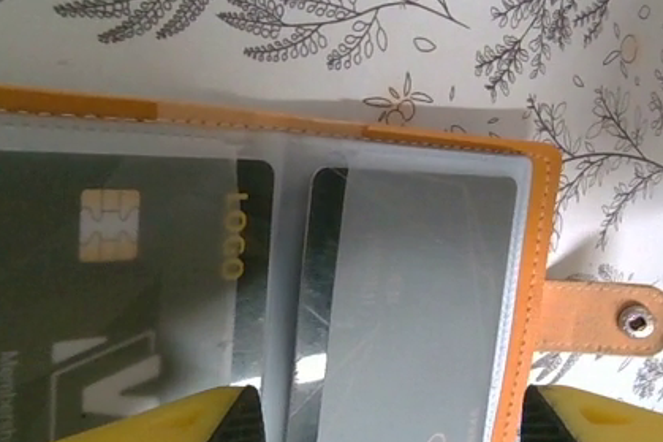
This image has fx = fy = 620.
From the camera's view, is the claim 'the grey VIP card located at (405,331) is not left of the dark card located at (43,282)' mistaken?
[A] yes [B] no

[B]

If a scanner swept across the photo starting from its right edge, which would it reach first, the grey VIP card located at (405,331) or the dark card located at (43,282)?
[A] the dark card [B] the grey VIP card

[B]

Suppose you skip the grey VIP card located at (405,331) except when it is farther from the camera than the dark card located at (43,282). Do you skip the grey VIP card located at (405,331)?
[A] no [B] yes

[A]

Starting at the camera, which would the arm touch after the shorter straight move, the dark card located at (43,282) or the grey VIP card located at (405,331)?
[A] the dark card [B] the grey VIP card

[A]

